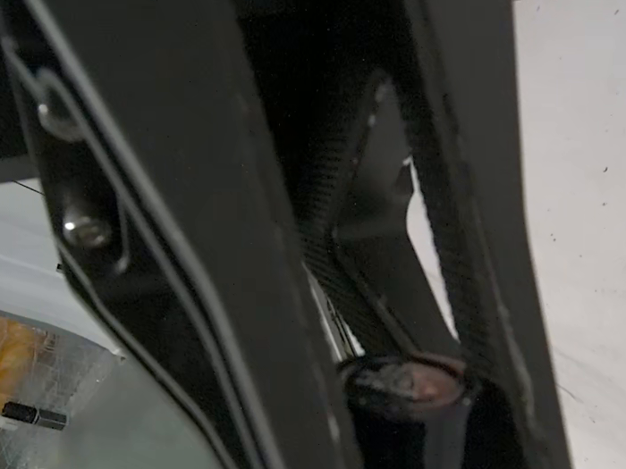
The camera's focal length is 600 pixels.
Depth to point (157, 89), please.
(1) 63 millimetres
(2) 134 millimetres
1
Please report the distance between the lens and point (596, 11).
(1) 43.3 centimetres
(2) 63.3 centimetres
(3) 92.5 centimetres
1
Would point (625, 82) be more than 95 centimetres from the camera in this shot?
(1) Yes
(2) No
2
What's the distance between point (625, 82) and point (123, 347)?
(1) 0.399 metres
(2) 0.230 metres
1
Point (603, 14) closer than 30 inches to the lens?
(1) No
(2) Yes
2
